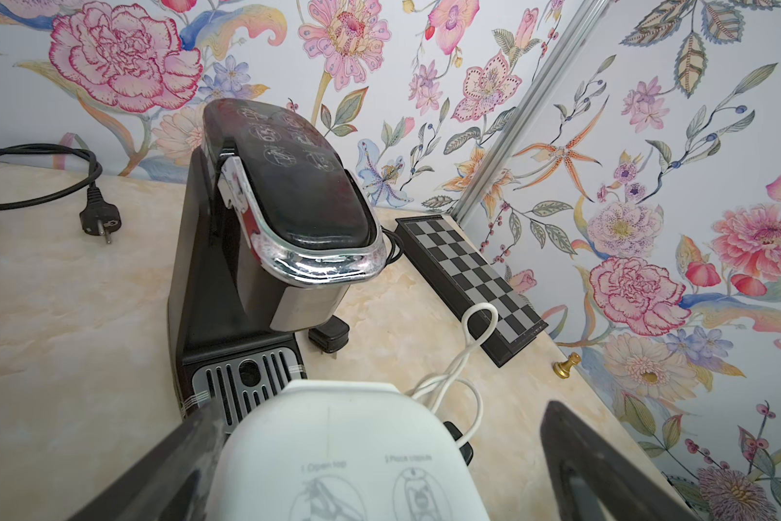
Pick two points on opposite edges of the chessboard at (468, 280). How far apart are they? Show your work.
Real span ≈ 31.5 cm
Opposite edges: (415, 217), (523, 347)
Span in the image = sqrt((523 - 415)^2 + (347 - 217)^2) = 169 px
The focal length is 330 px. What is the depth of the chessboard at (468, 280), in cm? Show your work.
Depth = focal length * real span / span in the image = 330 * 31.5 / 169 = 61.5 cm
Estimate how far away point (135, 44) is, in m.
0.418
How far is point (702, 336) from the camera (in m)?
0.545
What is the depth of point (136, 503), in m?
0.061
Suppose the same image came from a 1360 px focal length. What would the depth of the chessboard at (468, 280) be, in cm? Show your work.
Depth = focal length * real span / span in the image = 1360 * 31.5 / 169 = 253.5 cm
